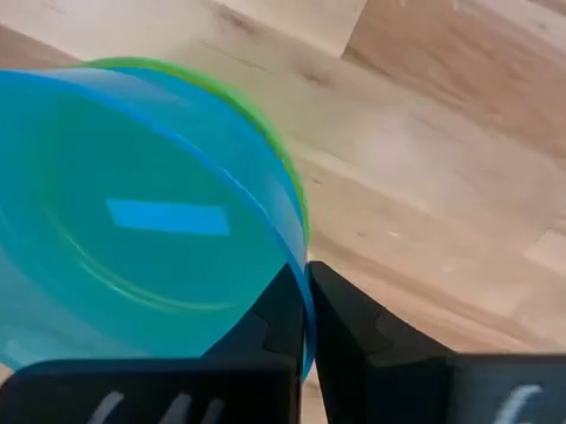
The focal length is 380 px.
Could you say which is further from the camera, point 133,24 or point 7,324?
point 133,24

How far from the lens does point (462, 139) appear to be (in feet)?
0.53

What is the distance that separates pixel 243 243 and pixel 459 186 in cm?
10.5

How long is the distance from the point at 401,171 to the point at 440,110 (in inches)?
1.17

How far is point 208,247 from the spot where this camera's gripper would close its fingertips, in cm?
3.6

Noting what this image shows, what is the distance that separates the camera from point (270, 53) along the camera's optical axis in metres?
0.15

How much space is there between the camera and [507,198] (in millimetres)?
171

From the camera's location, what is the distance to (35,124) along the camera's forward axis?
10.4 centimetres

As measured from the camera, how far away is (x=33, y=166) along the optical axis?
0.11 meters

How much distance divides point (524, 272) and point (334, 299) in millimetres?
151

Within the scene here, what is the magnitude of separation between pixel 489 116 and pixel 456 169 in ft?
0.08

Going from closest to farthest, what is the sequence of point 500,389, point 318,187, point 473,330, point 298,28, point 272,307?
1. point 500,389
2. point 272,307
3. point 298,28
4. point 318,187
5. point 473,330

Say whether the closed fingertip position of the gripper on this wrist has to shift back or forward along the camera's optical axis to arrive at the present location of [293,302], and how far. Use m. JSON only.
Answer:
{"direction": "back", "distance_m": 0.031}

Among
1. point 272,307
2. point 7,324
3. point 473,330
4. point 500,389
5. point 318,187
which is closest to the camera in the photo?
point 500,389

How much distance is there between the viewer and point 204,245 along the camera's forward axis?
0.408 feet

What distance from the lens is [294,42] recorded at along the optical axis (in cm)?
15.1

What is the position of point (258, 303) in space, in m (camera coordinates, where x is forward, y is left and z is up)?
(0.078, 0.005, -0.019)

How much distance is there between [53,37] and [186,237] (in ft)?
0.37

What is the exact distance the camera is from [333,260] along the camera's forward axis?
7.71 inches

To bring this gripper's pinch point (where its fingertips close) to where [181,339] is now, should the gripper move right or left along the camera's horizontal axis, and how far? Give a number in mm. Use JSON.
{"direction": "left", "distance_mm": 41}

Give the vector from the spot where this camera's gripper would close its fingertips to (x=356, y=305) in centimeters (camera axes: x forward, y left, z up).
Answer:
(-3.2, -0.7, 0.0)

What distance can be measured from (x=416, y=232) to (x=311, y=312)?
0.11 m

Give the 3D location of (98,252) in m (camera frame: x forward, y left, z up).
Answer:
(0.126, 0.062, -0.014)

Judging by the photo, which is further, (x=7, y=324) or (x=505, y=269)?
(x=505, y=269)

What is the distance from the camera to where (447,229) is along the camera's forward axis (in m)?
0.18

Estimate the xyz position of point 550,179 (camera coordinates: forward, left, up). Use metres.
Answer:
(0.164, -0.114, 0.014)
